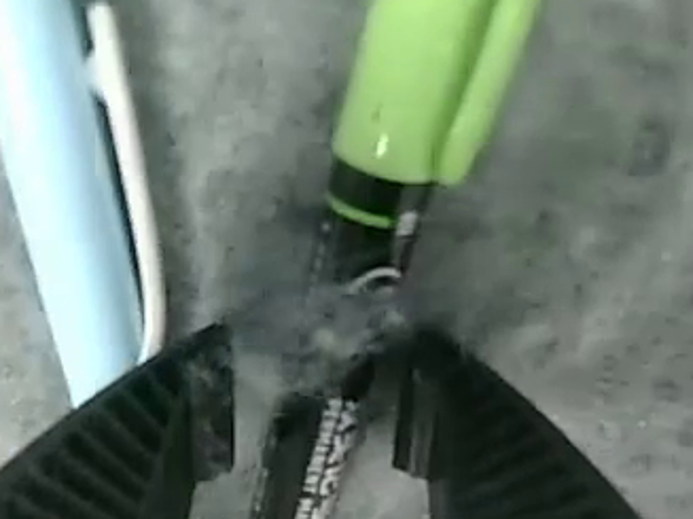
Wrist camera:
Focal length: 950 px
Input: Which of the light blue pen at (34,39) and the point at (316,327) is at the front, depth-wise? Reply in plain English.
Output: Pretty sure it's the light blue pen at (34,39).
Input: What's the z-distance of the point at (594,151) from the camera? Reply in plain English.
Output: That's 0.109 m.
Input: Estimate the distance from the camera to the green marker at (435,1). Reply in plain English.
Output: 0.096 m from the camera.
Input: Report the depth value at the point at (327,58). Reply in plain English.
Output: I'd say 0.105 m.
